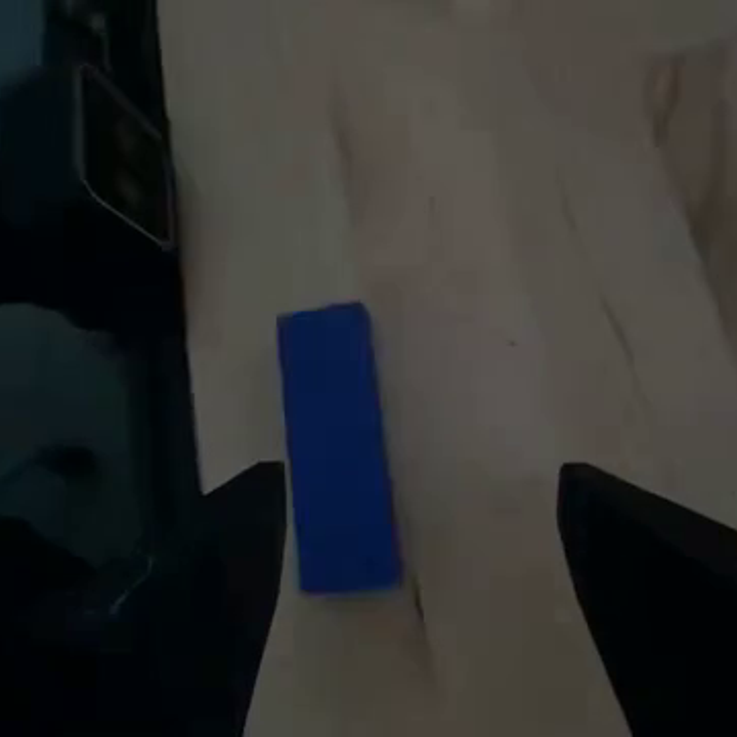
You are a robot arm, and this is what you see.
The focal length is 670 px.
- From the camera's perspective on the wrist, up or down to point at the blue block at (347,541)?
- Down.
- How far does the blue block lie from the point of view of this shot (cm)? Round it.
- 17cm.
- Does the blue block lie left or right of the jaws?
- Left.
